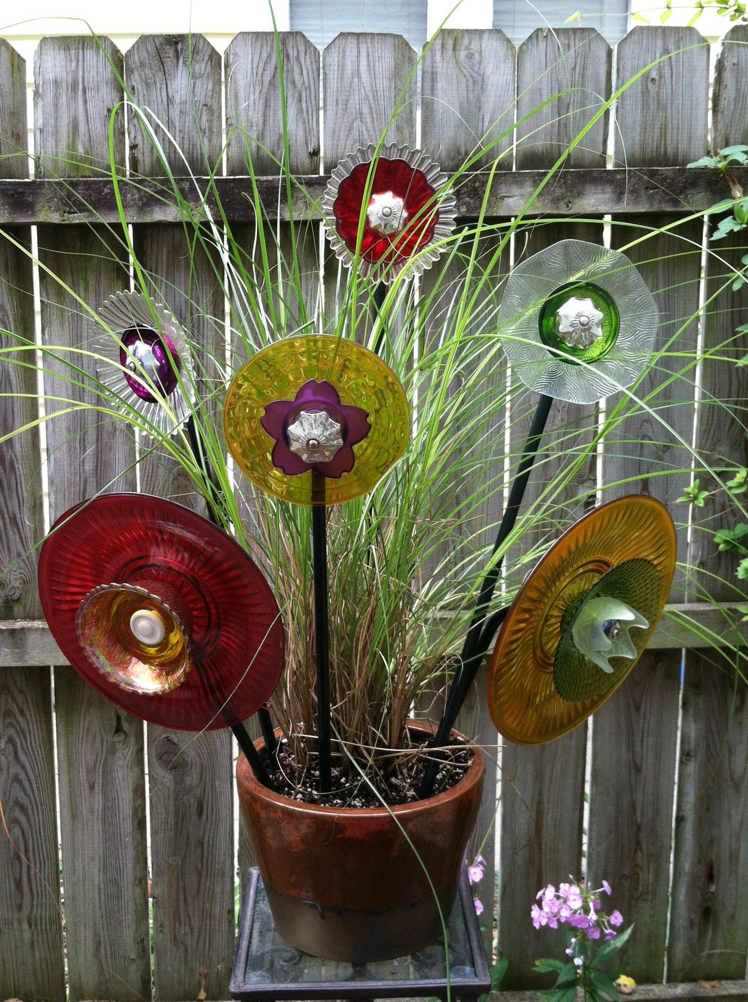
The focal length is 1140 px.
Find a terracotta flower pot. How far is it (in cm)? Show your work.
Pixel: (361, 865)
Endpoints: (262, 875), (463, 855)
Size in pixels = √((463 − 262)² + (875 − 855)²) = 202 px
True size ≈ 25.1 cm
Distance = focal length × true size / size in pixels = 1140 × 25.1 / 202 = 141.7 cm
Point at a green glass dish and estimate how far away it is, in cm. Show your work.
Pixel: (601, 327)
Endpoints: (550, 295), (609, 351)
Size in pixels = √((609 − 550)² + (351 − 295)²) = 81 px
True size ≈ 10.4 cm
Distance = focal length × true size / size in pixels = 1140 × 10.4 / 81 = 146.4 cm
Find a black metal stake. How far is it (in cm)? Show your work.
Pixel: (485, 598)
Endpoints: (425, 796), (548, 397)
Size in pixels = √((548 − 425)² + (796 − 397)²) = 418 px
True size ≈ 54.4 cm
Distance = focal length × true size / size in pixels = 1140 × 54.4 / 418 = 148.4 cm
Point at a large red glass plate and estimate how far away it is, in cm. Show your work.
Pixel: (197, 582)
Endpoints: (67, 512), (269, 694)
Size in pixels = √((269 − 67)² + (694 − 512)²) = 272 px
True size ≈ 31.1 cm
Distance = focal length × true size / size in pixels = 1140 × 31.1 / 272 = 130.3 cm
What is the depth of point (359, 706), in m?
1.502
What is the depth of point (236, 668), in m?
1.314
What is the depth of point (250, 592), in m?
1.278
